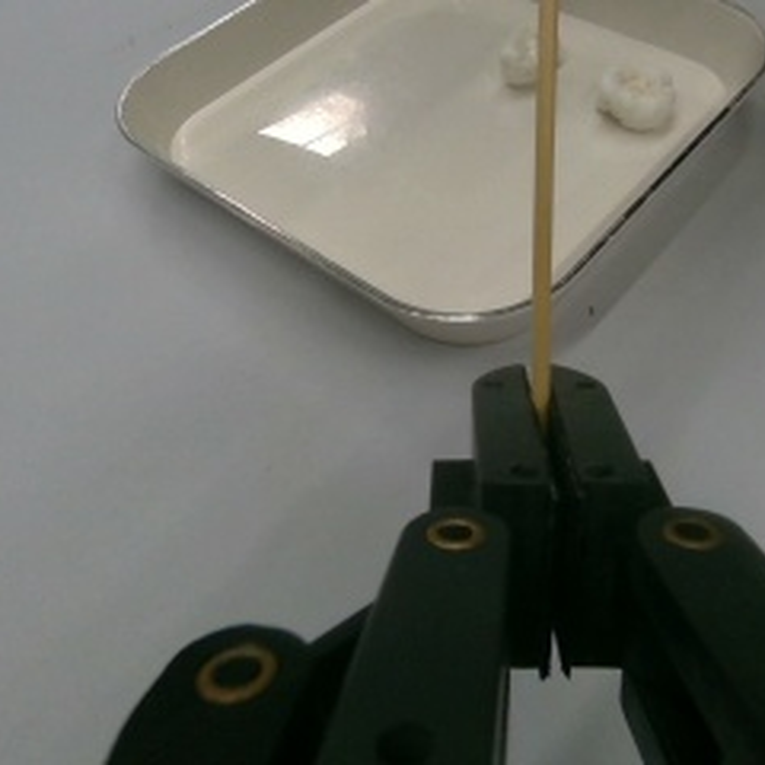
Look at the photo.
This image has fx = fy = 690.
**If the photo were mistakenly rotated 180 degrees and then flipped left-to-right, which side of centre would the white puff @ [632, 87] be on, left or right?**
Right

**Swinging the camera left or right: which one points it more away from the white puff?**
Left

